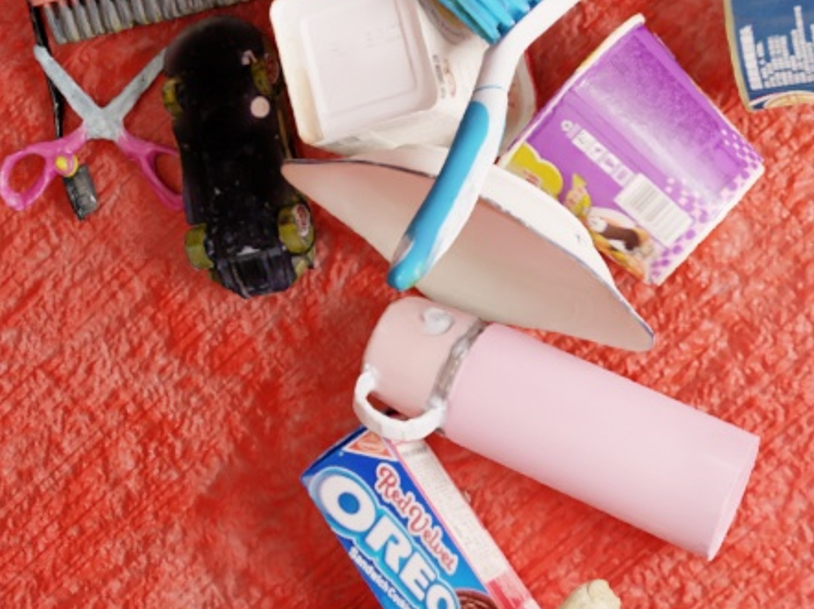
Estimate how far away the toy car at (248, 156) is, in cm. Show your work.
Edge pixels: (216, 16), (259, 296)
Actual size parallel to the image plane ≈ 15.8 cm
Size in pixels = sqrt((259 - 216)^2 + (296 - 16)^2) = 283 px
Focal length ≈ 1690 px
Depth = focal length * actual size / size in pixels = 1690 * 15.8 / 283 = 94.4 cm
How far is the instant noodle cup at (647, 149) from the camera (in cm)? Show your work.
Edge pixels: (564, 84), (721, 222)
Actual size parallel to the image plane ≈ 10.4 cm
Size in pixels = sqrt((721 - 564)^2 + (222 - 84)^2) = 209 px
Depth = focal length * actual size / size in pixels = 1690 * 10.4 / 209 = 84.1 cm
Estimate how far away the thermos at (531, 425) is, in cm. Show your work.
Edge pixels: (364, 351), (742, 496)
Actual size parallel to the image plane ≈ 20.4 cm
Size in pixels = sqrt((742 - 364)^2 + (496 - 351)^2) = 405 px
Depth = focal length * actual size / size in pixels = 1690 * 20.4 / 405 = 85.1 cm
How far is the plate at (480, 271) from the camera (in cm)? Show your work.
Edge pixels: (282, 172), (622, 295)
Actual size parallel to the image plane ≈ 17.6 cm
Size in pixels = sqrt((622 - 282)^2 + (295 - 172)^2) = 362 px
Depth = focal length * actual size / size in pixels = 1690 * 17.6 / 362 = 82.2 cm
